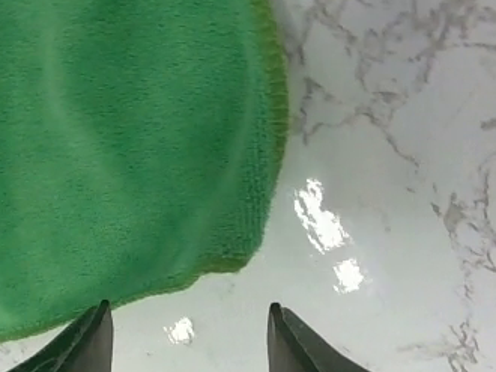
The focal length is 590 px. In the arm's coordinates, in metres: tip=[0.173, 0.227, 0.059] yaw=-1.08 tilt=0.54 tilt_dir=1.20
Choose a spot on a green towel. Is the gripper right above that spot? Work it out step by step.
Green towel: pixel (3, 109)
Going straight down, the gripper lands at: (226, 265)
Gap right in the picture ≈ -0.085 m
Gap up in the picture ≈ 0.035 m
Picture right, in the arm's axes = (cos(yaw), sin(yaw)) = (cos(-1.08), sin(-1.08)) = (0.471, -0.882)
Picture up, in the arm's axes = (-sin(yaw), cos(yaw)) = (0.882, 0.471)
Move = gap right × picture right + gap up × picture up = -0.085 × (0.471, -0.882) + 0.035 × (0.882, 0.471) = (-0.009, 0.091) m
New position = tip + move = (0.173, 0.227) + (-0.009, 0.091) = (0.164, 0.318) m
Length of the move = √((-0.009)² + 0.091²) = 0.091 m
Lined up (within 0.02 m)? 0.091 ≥ 0.02, so no
